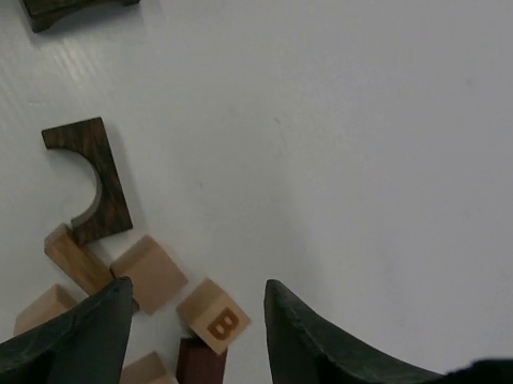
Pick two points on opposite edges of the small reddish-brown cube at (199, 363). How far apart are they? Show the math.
Actual size: about 3.0 cm
Opposite edges: (178, 361), (224, 367)
Apparent size = sqrt((224 - 178)^2 + (367 - 361)^2) = 46 px
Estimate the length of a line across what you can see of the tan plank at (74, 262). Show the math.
Actual size: about 1.7 cm
Opposite edges: (65, 272), (89, 249)
Apparent size = sqrt((89 - 65)^2 + (272 - 249)^2) = 33 px
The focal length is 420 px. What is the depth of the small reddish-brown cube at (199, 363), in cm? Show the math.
Depth = focal length * actual size / apparent size = 420 * 3.0 / 46 = 27.4 cm
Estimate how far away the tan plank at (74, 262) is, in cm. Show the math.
Depth = focal length * actual size / apparent size = 420 * 1.7 / 33 = 21.6 cm
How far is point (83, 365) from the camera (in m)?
0.095
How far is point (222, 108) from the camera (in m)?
0.256
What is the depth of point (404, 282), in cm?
34.0
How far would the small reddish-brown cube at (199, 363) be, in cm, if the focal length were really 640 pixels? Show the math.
Depth = focal length * actual size / apparent size = 640 * 3.0 / 46 = 41.7 cm
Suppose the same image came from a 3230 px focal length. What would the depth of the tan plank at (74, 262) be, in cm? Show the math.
Depth = focal length * actual size / apparent size = 3230 * 1.7 / 33 = 166.4 cm
